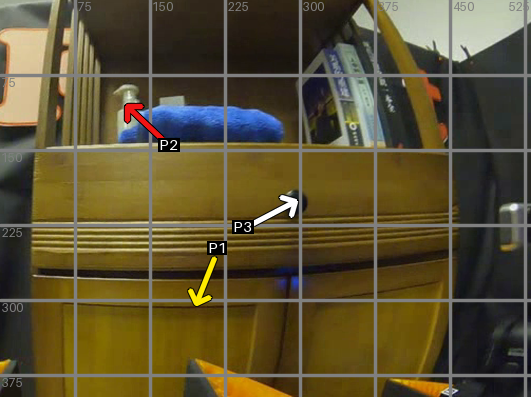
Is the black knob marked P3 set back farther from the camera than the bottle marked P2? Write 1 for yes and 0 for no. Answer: 0
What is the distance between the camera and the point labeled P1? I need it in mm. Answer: 314 millimeters
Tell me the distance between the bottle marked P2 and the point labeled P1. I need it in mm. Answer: 421 millimeters
